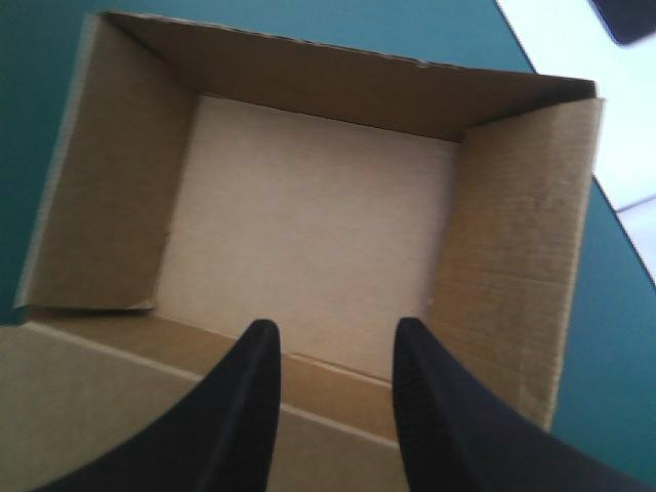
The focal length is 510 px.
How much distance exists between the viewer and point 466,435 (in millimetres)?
73

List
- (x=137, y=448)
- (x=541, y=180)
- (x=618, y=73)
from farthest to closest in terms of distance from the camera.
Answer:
(x=618, y=73), (x=541, y=180), (x=137, y=448)

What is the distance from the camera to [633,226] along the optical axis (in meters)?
0.332

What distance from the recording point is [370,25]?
38.1 cm

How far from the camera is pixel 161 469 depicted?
0.063 m

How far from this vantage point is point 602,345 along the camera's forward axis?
1.056 ft

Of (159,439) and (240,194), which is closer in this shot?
(159,439)

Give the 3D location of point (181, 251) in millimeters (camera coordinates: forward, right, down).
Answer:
(384, -110, 22)

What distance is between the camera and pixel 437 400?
8.3cm

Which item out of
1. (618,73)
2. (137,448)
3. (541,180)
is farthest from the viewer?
(618,73)

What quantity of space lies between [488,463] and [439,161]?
30.6 centimetres

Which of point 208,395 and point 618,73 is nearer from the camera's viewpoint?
point 208,395

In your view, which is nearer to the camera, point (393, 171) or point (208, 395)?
point (208, 395)

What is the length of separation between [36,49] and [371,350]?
0.366 m

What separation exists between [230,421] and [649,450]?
1.090 feet

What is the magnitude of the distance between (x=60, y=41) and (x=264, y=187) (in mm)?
217

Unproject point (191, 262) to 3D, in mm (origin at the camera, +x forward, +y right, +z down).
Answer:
(382, -102, 31)

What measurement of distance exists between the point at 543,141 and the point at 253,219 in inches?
8.20

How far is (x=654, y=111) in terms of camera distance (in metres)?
0.342

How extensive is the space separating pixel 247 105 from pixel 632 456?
0.347 meters

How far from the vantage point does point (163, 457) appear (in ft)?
0.220

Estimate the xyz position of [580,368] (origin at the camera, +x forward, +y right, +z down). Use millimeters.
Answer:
(322, 160, 92)

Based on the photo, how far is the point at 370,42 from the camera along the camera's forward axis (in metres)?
0.378
